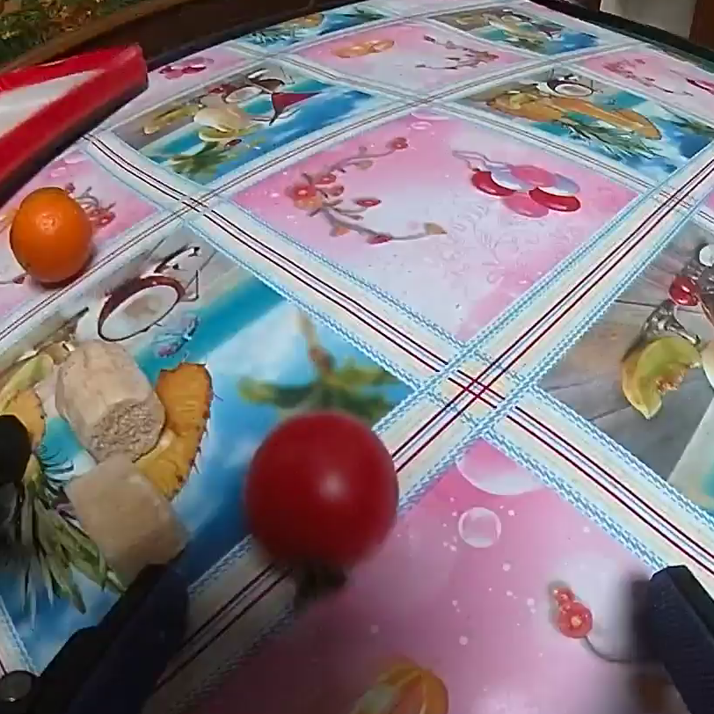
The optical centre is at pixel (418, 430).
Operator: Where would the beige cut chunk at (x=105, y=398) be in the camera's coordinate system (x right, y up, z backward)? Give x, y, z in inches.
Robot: [-2.8, 0.2, -4.4]
